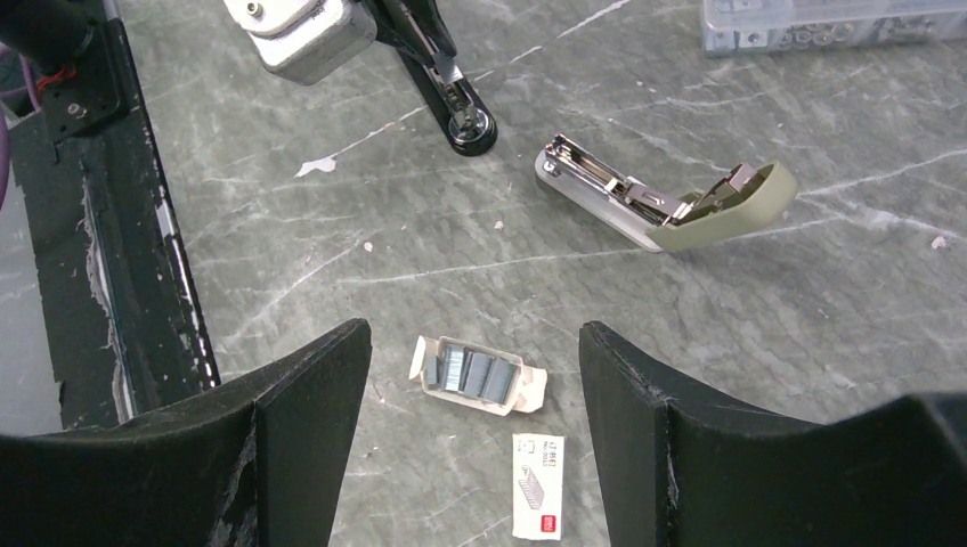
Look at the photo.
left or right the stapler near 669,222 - Right.
